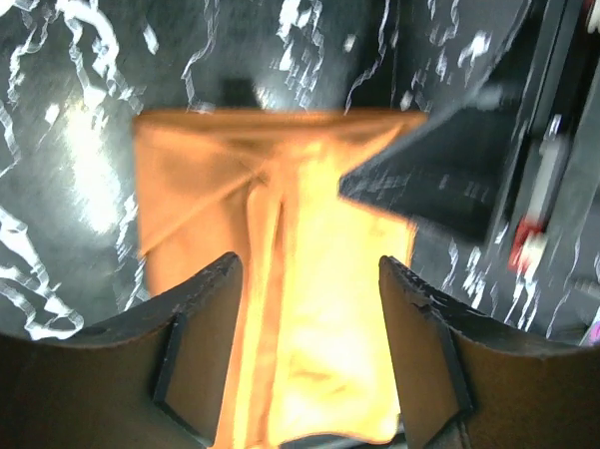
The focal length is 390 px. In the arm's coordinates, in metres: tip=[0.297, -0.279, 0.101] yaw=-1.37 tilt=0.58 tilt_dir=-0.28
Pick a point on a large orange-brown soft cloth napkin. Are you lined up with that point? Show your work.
Large orange-brown soft cloth napkin: at (241, 182)
Where the gripper would land: (275, 203)
Offset right in the image: about -0.019 m
Offset up in the image: about 0.014 m
Image right, in the arm's axes = (cos(yaw), sin(yaw)) = (cos(-1.37), sin(-1.37)) = (0.199, -0.980)
Image up, in the arm's axes = (-sin(yaw), cos(yaw)) = (0.980, 0.199)
Move = offset right * image right + offset up * image up = -0.019 * (0.199, -0.980) + 0.014 * (0.980, 0.199) = (0.010, 0.021) m
Target = tip + move = (0.297, -0.279) + (0.010, 0.021) = (0.307, -0.258) m
Length of the move = sqrt(0.010^2 + 0.021^2) = 0.023 m
Lined up (within 0.02 m)? 0.023 >= 0.02, so no
